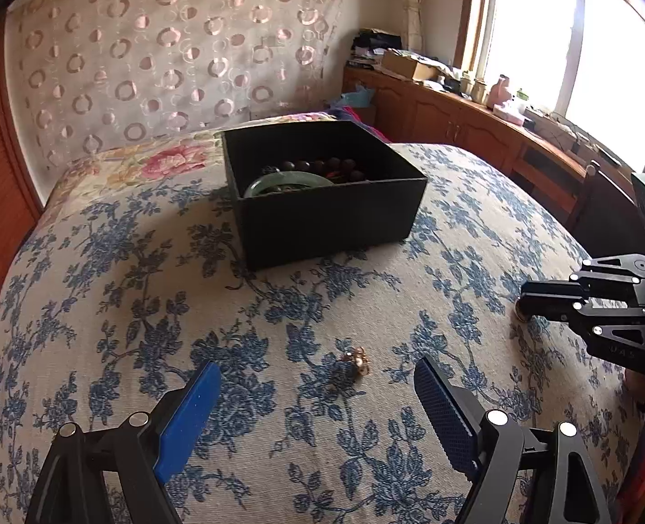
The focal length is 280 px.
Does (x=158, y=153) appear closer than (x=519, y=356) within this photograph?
No

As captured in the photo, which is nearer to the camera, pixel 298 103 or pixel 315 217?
pixel 315 217

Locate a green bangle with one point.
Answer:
[287,182]

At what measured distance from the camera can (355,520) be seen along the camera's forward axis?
0.08 metres

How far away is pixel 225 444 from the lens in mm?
105

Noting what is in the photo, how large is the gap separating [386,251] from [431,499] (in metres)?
0.17

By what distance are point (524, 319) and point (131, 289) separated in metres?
0.29

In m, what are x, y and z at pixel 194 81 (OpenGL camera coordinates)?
(-0.840, 1.240, -1.450)

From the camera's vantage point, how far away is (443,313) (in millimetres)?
170

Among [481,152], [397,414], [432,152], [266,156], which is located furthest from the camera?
[481,152]

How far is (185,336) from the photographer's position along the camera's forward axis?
0.471ft

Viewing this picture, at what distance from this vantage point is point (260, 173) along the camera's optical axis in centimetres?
25.1

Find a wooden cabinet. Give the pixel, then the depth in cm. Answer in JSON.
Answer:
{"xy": [469, 119], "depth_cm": 115.9}

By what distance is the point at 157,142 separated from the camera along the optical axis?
1.05 m

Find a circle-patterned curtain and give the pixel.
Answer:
[160,60]

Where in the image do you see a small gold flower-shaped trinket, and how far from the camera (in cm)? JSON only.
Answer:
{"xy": [357, 362], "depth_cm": 13.1}

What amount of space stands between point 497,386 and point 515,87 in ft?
5.66

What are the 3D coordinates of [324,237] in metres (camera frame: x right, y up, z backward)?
(0.001, 0.016, -0.183)

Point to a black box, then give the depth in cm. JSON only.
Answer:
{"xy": [332, 223], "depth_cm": 17.7}

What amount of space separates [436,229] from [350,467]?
200mm

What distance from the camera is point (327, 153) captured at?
0.27 metres

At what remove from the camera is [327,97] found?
6.400 ft
